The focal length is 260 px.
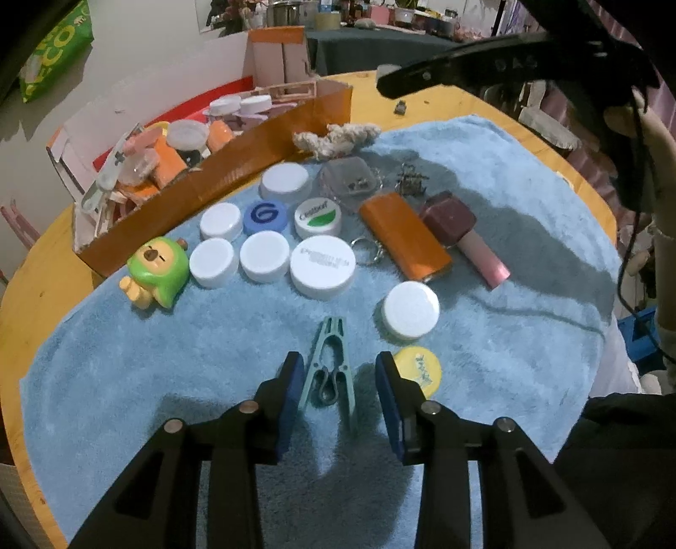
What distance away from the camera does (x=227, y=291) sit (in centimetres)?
15.0

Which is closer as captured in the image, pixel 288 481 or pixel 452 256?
pixel 288 481

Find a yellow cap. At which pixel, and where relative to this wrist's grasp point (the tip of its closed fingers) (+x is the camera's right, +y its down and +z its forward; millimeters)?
[421,370], offset (43, 5, -6)

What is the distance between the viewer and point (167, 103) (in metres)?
0.21

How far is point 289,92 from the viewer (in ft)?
0.71

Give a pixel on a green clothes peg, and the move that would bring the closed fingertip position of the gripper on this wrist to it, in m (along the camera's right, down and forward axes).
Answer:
[331, 363], offset (-0.004, 0.003, 0.004)

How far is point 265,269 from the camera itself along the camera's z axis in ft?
0.47

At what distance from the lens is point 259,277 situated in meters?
0.15

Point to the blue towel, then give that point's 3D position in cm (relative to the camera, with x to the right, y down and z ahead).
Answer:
(127, 359), at (-14.0, 4.4, 12.5)

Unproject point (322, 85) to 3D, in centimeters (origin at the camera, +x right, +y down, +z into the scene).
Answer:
(-1.8, -22.6, 21.4)

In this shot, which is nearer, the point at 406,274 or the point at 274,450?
the point at 274,450

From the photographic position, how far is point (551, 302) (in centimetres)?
15.5

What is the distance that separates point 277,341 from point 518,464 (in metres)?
0.13

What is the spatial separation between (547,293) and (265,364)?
0.693 ft

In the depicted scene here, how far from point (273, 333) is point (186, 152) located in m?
0.17

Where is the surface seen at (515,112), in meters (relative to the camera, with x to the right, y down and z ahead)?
(1.357, -1.385, 1.268)

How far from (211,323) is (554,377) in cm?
23.3

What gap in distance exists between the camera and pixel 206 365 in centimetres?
13.0

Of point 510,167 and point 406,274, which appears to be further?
point 510,167

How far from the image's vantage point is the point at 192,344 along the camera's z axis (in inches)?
5.28
